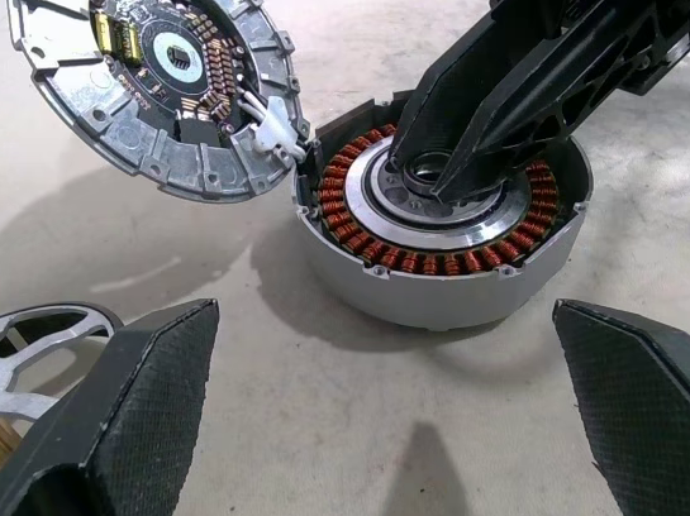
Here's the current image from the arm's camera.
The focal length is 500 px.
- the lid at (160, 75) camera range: 12.8cm.
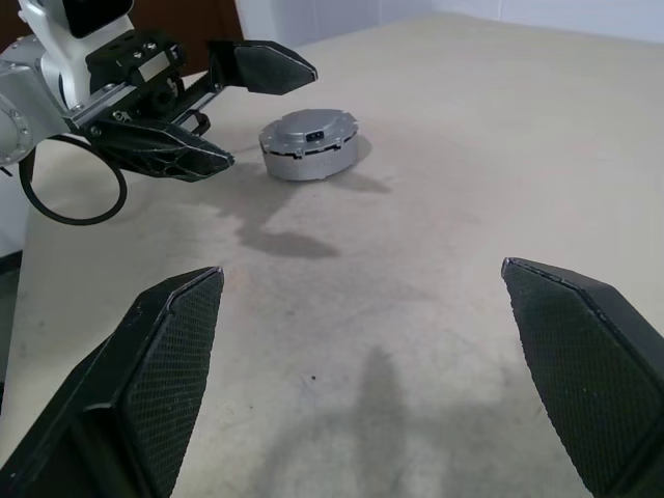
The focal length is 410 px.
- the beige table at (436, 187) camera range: 32.5cm.
